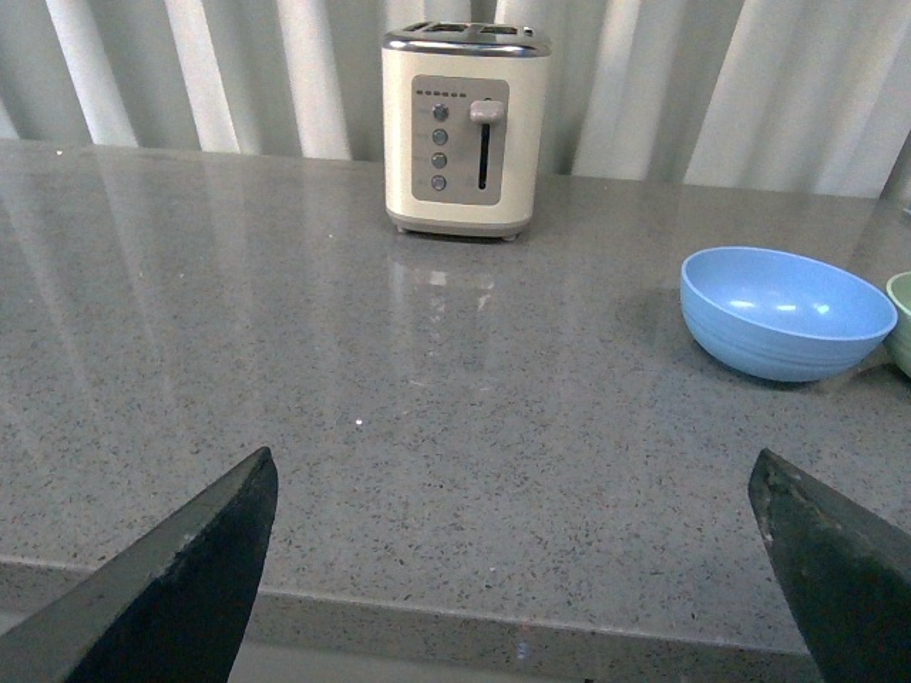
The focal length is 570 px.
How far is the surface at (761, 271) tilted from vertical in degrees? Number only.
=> 17
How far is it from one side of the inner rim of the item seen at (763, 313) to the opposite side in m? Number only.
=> 0.127
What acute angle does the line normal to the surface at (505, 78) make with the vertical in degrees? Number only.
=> 85
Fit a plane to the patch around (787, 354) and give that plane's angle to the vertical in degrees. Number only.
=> 14
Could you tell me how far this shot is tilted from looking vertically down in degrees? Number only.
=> 58
